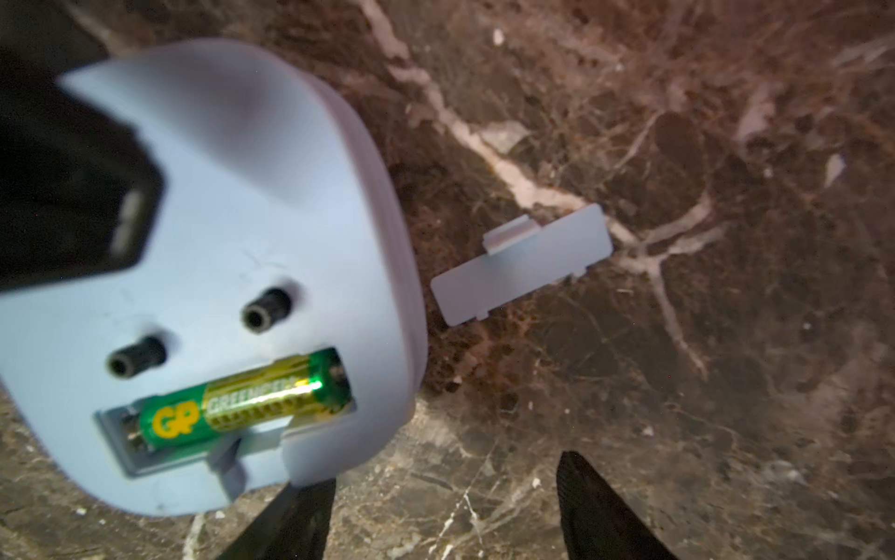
Input: Figure out the length of the green battery.
Output: 49 millimeters
Input: please estimate depth for the green battery
Output: 67 millimeters
Input: In the real world, how wide is the green battery?
Output: 12 millimeters
